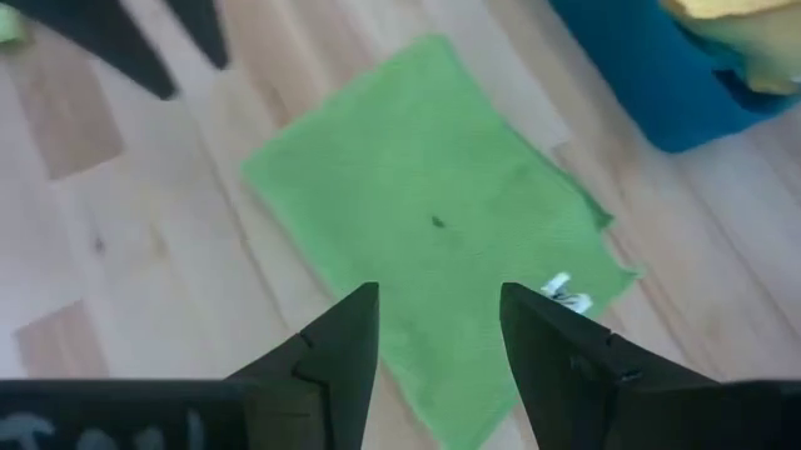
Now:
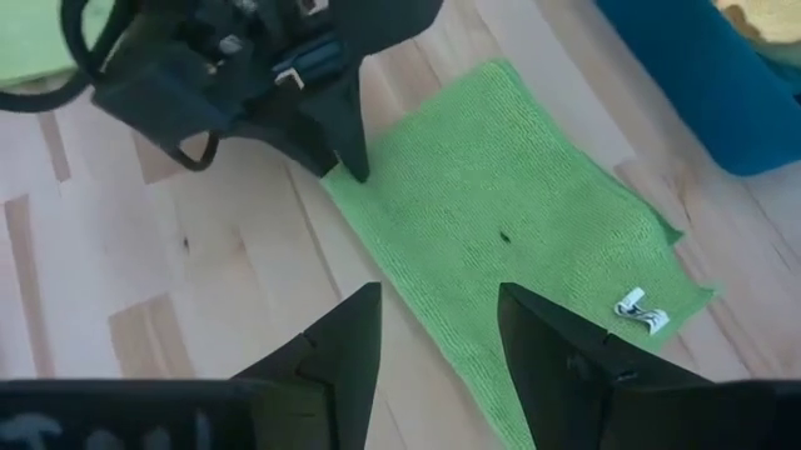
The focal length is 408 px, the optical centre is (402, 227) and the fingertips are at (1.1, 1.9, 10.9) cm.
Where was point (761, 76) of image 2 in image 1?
[684, 53]
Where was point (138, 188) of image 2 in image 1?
[40, 186]
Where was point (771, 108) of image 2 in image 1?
[694, 84]
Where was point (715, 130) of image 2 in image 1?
[646, 107]
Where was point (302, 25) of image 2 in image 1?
out of view
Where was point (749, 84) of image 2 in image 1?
[674, 60]
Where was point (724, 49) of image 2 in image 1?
[650, 25]
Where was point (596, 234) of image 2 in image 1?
[530, 218]
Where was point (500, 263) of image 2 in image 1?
[433, 249]
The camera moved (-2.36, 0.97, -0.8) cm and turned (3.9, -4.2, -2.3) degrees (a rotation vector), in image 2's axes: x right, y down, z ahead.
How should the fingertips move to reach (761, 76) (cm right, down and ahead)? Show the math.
In image 1: (684, 53)
Lens distortion: small
With the camera's turn undone = (684, 53) rotated by (-3.9, 4.2, 2.3) degrees = (729, 89)
Shift in x = 729 − 761 = -32 px
Pixels from centre = 729 − 402 = 327 px
Depth = (focal length × move right − pixels from centre × move ahead) / shift = (408 × (-2.36) − 327 × (-0.8)) / (-32) = (-962.88 − (-261.6)) / (-32) = -701.28 / (-32) = 21.9 cm
Right of the camera ≈ 19.5 cm
Down from the camera ≈ -8.2 cm
Offset = (right, down, depth) − fingertips = (19.5, -8.2, 21.9) − (1.1, 1.9, 10.9) = (18.4, -10.1, 11.0) cm
Would closing now pinch that exact spot? no
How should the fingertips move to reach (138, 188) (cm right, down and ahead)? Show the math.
In image 1: (40, 186)
Lens distortion: small
With the camera's turn undone = (40, 186) rotated by (-3.9, 4.2, 2.3) degrees = (93, 203)
Shift in x = 93 − 138 = -45 px
Pixels from centre = 93 − 402 = -309 px
Depth = (focal length × move right − pixels from centre × move ahead) / shift = (408 × (-2.36) − (-309) × (-0.8)) / (-45) = (-962.88 − 247.2) / (-45) = -1210.08 / (-45) = 26.9 cm
Right of the camera ≈ -17.7 cm
Down from the camera ≈ -2.6 cm
Offset = (right, down, depth) − fingertips = (-17.7, -2.6, 26.9) − (1.1, 1.9, 10.9) = (-18.8, -4.5, 16.0) cm
Would closing now pinch that exact spot? no
